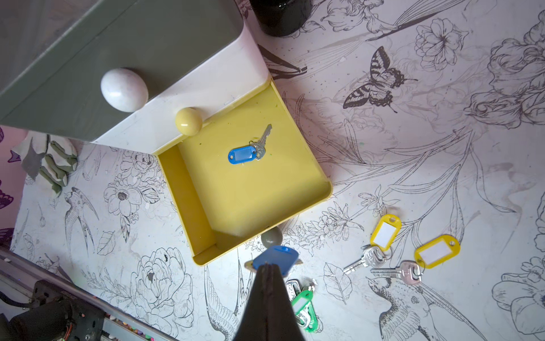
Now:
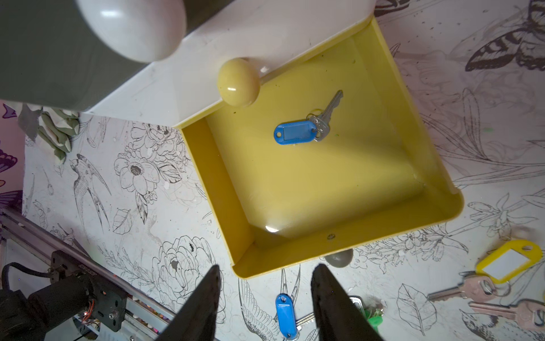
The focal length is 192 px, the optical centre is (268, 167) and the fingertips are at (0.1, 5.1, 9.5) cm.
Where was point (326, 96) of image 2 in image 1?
[261, 128]
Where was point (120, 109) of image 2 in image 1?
[114, 140]
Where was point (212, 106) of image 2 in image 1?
[178, 138]
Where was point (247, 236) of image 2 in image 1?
[210, 239]
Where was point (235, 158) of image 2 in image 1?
[200, 177]
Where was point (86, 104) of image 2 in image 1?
[91, 137]
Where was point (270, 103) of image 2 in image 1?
[224, 135]
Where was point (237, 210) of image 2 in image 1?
[202, 219]
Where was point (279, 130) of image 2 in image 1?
[231, 154]
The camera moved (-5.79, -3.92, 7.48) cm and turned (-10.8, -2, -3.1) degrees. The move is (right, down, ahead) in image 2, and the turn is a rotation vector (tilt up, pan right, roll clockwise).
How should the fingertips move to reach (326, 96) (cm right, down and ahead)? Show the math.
In image 1: (261, 128)
Lens distortion: small
Without the rotation = (261, 128) rotated by (10.8, 2, 3.1) degrees = (271, 88)
Parallax in x = 271 − 326 = -55 px
Pixels from centre = 271 − 268 = 3 px
Depth = (focal length × move right − pixels from centre × move ahead) / parallax = (192 × (-5.79) − 3 × 7.48) / (-55) = (-1111.68 − 22.44) / (-55) = -1134.12 / (-55) = 20.6 cm
Right of the camera ≈ 6.3 cm
Down from the camera ≈ -7.1 cm
From the fingertips = (right, down, depth) − fingertips = (6.3, -7.1, 20.6) − (0.1, 5.1, 9.5) = (6.2, -12.2, 11.1) cm
Between the fingers? no
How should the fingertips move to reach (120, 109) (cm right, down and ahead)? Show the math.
In image 1: (114, 140)
Lens distortion: small
Without the rotation = (114, 140) rotated by (10.8, 2, 3.1) degrees = (120, 94)
Parallax in y = 94 − 109 = -15 px
Pixels from centre = 94 − 167 = -73 px
Depth = (focal length × move down − pixels from centre × move ahead) / parallax = (192 × (-3.92) − (-73) × 7.48) / (-15) = (-752.64 − (-546.04)) / (-15) = -206.6 / (-15) = 13.8 cm
Right of the camera ≈ -10.6 cm
Down from the camera ≈ -3.9 cm
From the fingertips = (right, down, depth) − fingertips = (-10.6, -3.9, 13.8) − (0.1, 5.1, 9.5) = (-10.7, -9.0, 4.3) cm
Between the fingers? no
